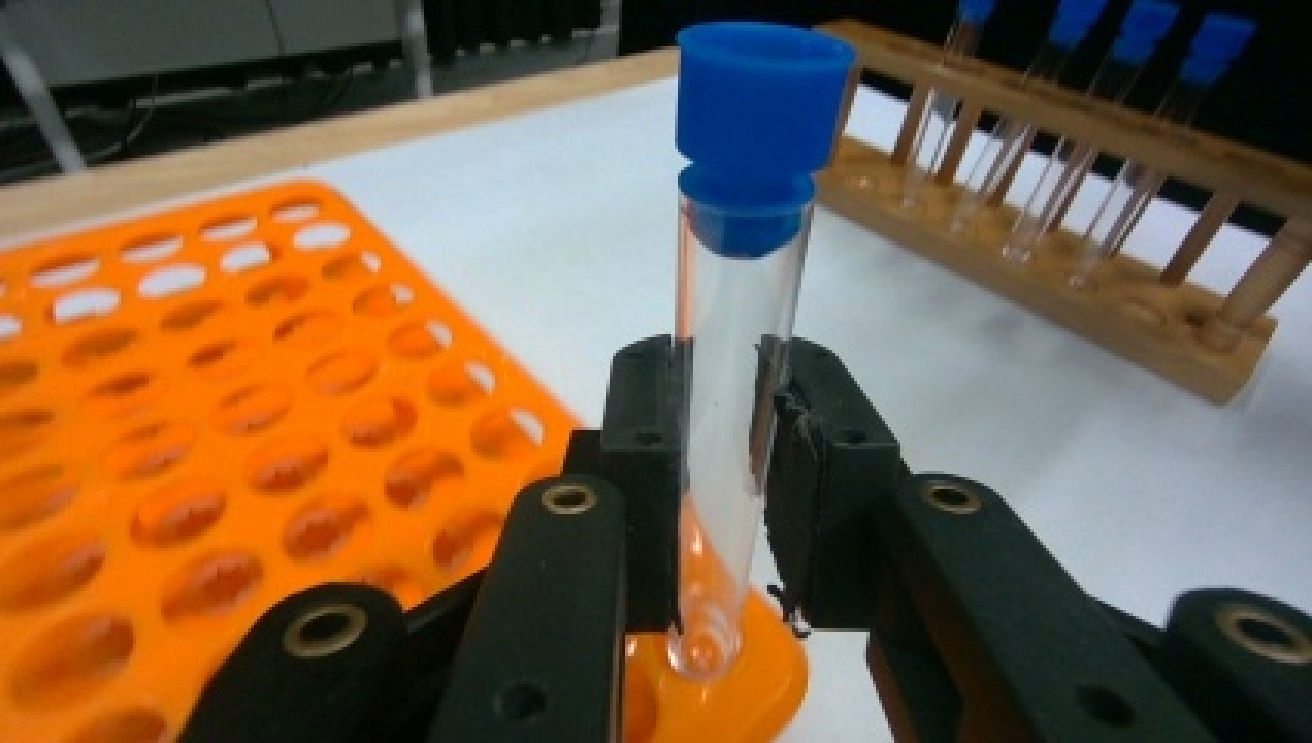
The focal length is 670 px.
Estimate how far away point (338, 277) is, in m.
0.210
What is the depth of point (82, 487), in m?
0.145
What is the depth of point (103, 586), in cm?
12.9
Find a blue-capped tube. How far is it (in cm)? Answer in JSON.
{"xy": [762, 72], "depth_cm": 5.2}
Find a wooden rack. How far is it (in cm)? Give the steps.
Location: (1186, 332)
Edges: (1014, 298), (1081, 98)
Size in the image = sqrt((1081 - 1014)^2 + (298 - 98)^2) = 211 px
Actual size: about 8.9 cm
Distance = focal length * actual size / size in the image = 670 * 8.9 / 211 = 28.3 cm
